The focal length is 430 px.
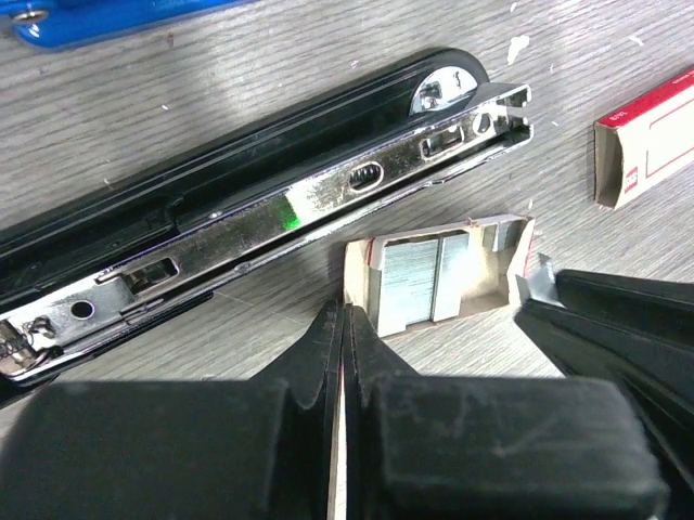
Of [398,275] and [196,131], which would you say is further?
[398,275]

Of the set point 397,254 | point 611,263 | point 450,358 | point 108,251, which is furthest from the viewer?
point 611,263

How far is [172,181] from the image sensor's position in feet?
0.347

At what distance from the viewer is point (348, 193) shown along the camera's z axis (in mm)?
106

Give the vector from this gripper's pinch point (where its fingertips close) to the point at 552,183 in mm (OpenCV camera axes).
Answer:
(90, -50, 31)

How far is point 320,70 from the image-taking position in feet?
0.390

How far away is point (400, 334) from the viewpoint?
15.8cm

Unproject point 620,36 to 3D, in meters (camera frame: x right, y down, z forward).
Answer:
(0.108, -0.089, 0.166)

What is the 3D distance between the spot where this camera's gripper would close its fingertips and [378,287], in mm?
16

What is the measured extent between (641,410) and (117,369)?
151mm

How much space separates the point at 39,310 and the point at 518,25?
16.1 centimetres

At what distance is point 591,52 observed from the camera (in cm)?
16.2

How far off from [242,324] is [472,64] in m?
0.110

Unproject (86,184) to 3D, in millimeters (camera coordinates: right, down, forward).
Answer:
(-65, -19, 104)

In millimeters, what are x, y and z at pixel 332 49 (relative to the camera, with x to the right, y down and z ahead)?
(-4, -59, 118)

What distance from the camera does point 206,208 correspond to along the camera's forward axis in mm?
99

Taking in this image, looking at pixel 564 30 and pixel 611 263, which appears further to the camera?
pixel 611 263

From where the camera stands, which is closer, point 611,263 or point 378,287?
point 378,287

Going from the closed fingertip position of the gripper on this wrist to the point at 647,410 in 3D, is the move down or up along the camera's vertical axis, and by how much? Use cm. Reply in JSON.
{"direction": "down", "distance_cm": 2.4}

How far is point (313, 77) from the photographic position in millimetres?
119

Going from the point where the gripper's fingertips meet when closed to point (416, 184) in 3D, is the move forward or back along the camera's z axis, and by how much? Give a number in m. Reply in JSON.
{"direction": "back", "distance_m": 0.037}

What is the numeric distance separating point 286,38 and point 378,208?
5.1cm

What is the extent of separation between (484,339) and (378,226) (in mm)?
89

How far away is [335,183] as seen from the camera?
104mm

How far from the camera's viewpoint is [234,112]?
113mm

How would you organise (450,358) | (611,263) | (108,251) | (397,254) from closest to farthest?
(108,251) < (397,254) < (450,358) < (611,263)

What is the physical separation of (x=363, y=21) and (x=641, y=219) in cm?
18.8
